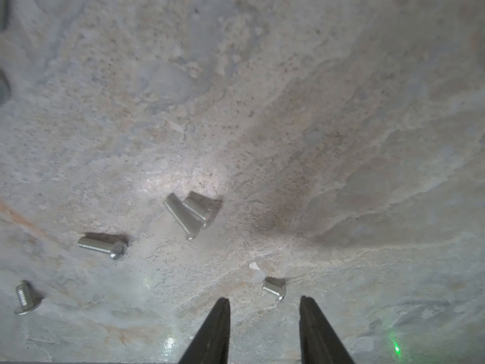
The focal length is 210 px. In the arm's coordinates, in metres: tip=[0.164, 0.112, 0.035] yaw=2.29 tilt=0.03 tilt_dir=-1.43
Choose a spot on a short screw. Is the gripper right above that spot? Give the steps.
Short screw: pixel (274, 287)
Where the gripper would land: (267, 258)
Gap right in the image ~ 0.004 m
Gap up in the image ~ -0.018 m
Image right, in the arm's axes = (cos(yaw), sin(yaw)) = (cos(2.29), sin(2.29)) = (-0.659, 0.752)
Image up, in the arm's axes = (-sin(yaw), cos(yaw)) = (-0.752, -0.659)
Move = gap right * image right + gap up * image up = 0.004 * (-0.659, 0.752) + (-0.018) * (-0.752, -0.659) = (0.011, 0.015) m
Goal = tip + move = (0.164, 0.112) + (0.011, 0.015) = (0.175, 0.127) m
Distance to move = sqrt(0.011**2 + 0.015**2) = 0.019 m
Lined up (within 0.02 m)? 0.019 < 0.02, so yes
